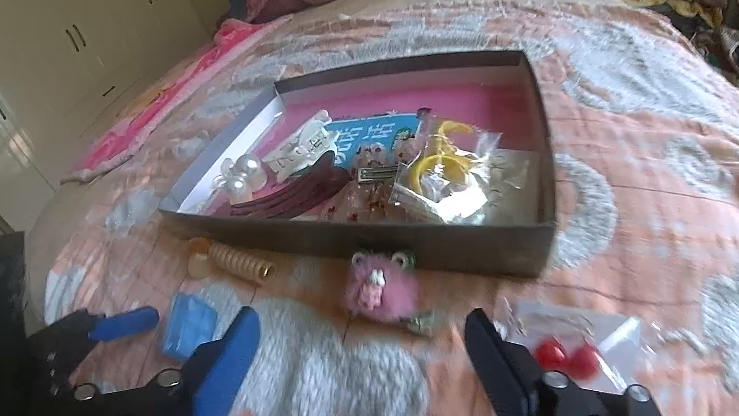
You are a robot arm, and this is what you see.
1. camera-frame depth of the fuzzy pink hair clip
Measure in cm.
About 15.1 centimeters
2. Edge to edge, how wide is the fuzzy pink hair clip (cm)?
About 3.5 centimeters
